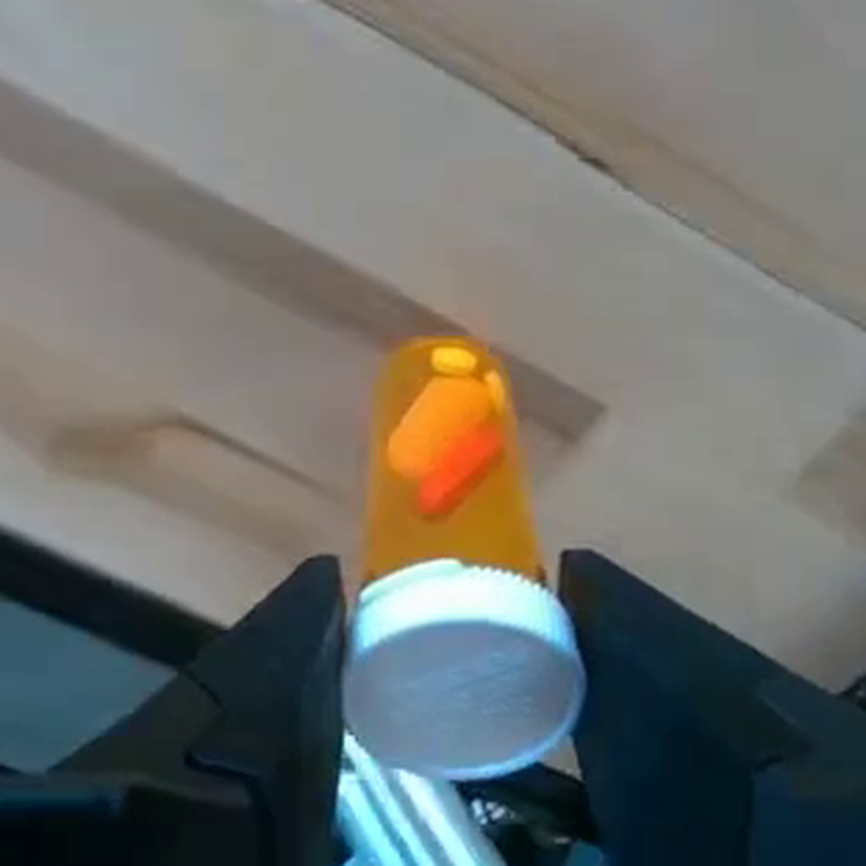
* **the white cap aperture needed:** 0.02 m.
